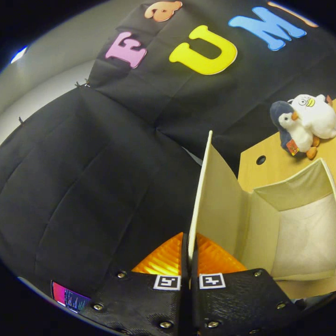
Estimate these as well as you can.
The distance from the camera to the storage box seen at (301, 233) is 238 mm.
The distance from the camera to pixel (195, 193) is 988 mm.
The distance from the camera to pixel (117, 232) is 718 mm.
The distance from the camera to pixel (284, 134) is 386 mm.
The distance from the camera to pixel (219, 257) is 86 mm.
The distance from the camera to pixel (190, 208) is 941 mm.
